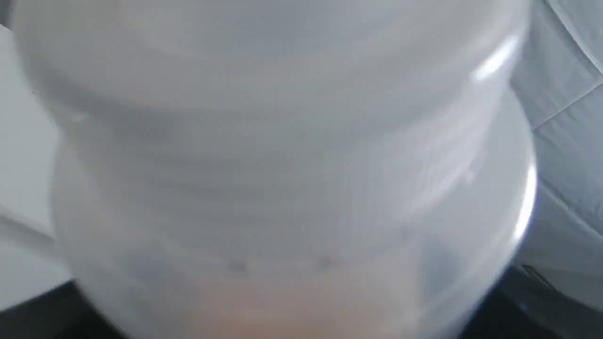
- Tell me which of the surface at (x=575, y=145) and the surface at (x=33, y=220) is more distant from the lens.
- the surface at (x=575, y=145)
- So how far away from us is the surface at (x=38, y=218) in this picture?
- about 0.312 m
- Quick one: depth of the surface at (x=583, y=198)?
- about 1.093 m
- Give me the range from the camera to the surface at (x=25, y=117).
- about 0.353 m
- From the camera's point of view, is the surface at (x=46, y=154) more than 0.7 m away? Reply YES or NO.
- NO
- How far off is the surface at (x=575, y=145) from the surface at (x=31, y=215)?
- about 1.126 m
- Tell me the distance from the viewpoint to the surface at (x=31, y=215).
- about 0.309 m
